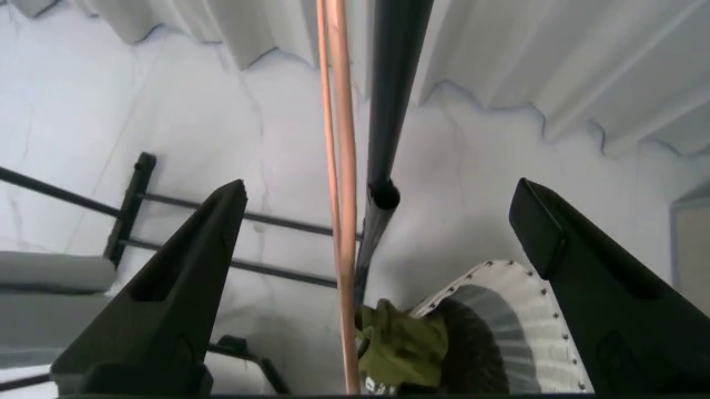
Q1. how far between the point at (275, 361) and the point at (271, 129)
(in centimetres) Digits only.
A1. 68.9

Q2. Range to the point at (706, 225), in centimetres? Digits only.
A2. 97.3

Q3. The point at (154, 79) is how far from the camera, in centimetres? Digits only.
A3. 118.4

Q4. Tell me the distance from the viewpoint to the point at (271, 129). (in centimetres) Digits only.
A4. 113.8

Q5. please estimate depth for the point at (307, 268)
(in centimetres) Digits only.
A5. 103.3

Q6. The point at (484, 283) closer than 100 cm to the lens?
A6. yep

